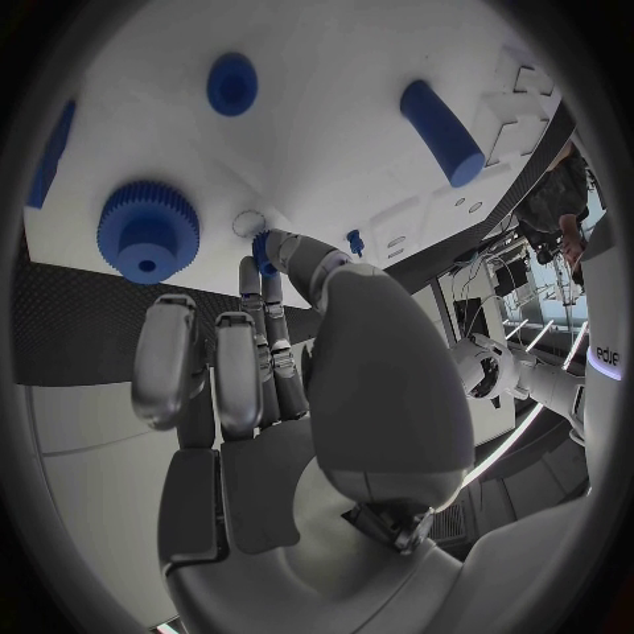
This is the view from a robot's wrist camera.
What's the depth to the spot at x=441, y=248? 33.6 cm from the camera.
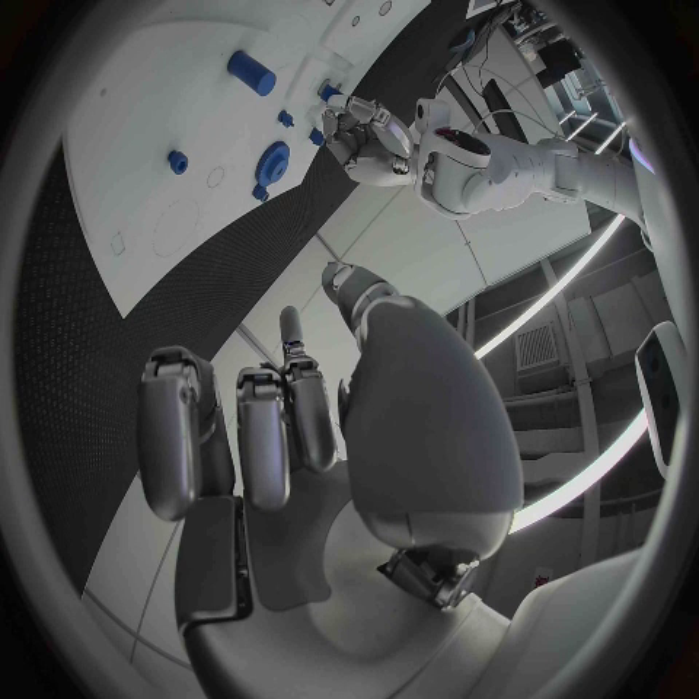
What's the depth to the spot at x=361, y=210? 136.5 cm from the camera.
